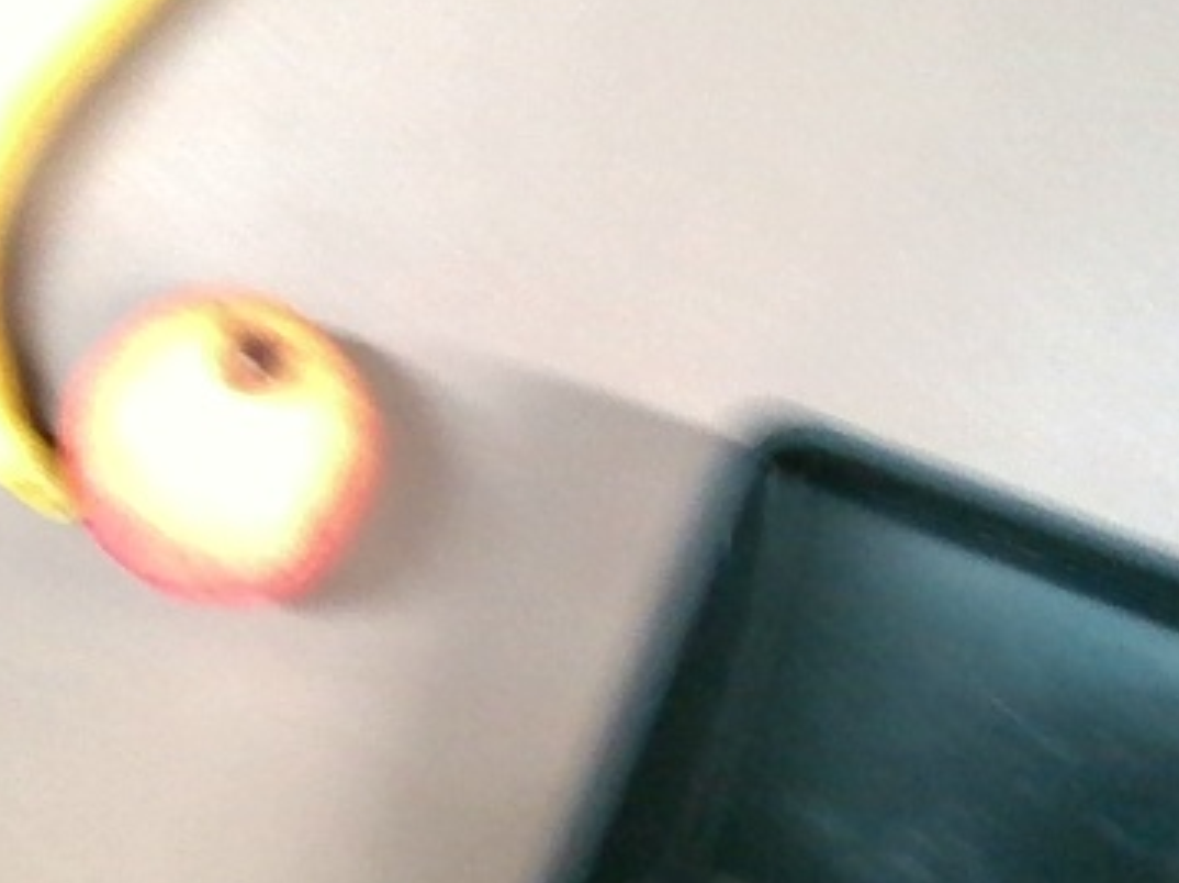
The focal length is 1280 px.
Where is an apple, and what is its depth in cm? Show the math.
Position in the image: (219, 423)
Endpoints: (115, 556), (331, 340)
Size in pixels = sqrt((331 - 115)**2 + (556 - 340)**2) = 305 px
Physical size ~ 7.5 cm
Distance from the camera = focal length * physical size / size in pixels = 1280 * 7.5 / 305 = 31.5 cm
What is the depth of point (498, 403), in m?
0.356
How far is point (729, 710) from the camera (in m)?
0.358
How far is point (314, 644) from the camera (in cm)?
37.4
